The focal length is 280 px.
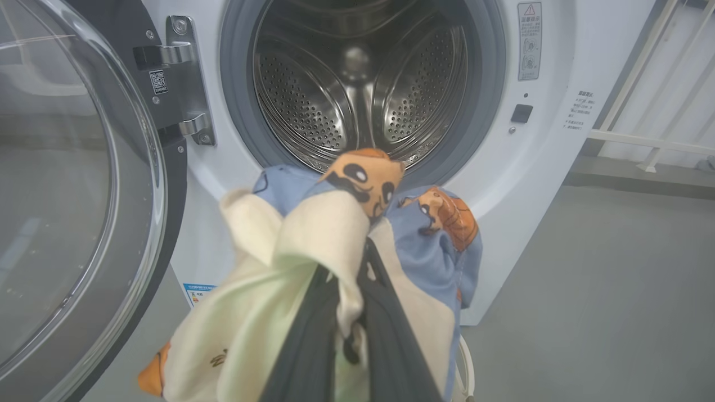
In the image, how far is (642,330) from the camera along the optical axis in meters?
0.611

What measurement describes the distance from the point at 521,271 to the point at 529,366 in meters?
0.271

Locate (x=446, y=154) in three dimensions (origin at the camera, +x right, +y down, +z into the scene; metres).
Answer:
(0.120, -0.062, 0.368)

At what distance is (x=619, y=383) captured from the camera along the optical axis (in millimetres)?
508

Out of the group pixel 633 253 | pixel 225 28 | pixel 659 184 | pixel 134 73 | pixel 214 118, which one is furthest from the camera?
pixel 659 184

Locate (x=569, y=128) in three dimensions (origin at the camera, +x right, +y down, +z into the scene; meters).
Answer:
(0.262, -0.089, 0.332)

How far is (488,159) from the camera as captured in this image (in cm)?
36.7

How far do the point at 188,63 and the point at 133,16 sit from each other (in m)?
0.057

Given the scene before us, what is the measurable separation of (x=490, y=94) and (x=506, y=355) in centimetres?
50.5

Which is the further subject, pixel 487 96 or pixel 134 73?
pixel 487 96

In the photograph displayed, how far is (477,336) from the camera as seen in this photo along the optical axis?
57.0cm

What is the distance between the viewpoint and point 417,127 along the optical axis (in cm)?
64.0

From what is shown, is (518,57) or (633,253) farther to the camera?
(633,253)

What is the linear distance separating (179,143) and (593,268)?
3.364 feet

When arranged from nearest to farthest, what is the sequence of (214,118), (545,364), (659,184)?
(214,118), (545,364), (659,184)

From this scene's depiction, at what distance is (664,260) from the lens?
827 mm

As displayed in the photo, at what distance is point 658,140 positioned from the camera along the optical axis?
1.133m

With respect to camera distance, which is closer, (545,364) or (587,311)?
(545,364)

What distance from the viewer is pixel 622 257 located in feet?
2.699

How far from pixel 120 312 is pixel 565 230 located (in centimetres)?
114.1

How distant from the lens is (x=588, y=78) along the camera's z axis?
0.299m

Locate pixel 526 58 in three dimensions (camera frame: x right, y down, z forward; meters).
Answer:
(0.189, -0.159, 0.298)

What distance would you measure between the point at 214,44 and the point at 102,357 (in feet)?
1.025
